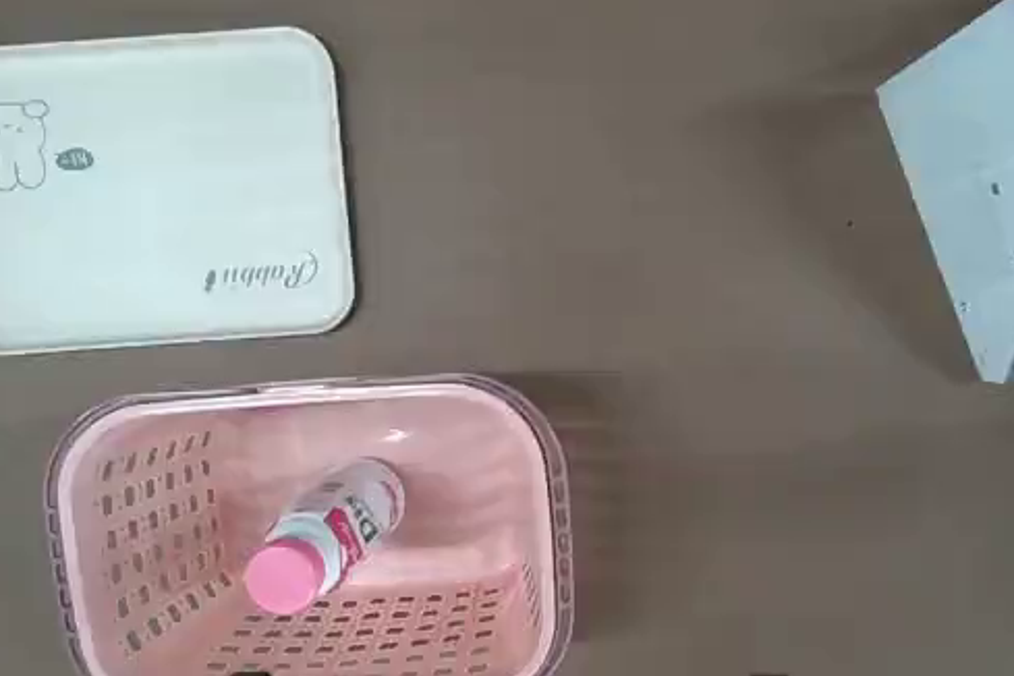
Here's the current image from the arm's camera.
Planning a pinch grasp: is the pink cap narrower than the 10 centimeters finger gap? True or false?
true
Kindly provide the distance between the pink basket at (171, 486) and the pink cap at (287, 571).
approx. 18 centimeters
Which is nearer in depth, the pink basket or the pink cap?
the pink cap
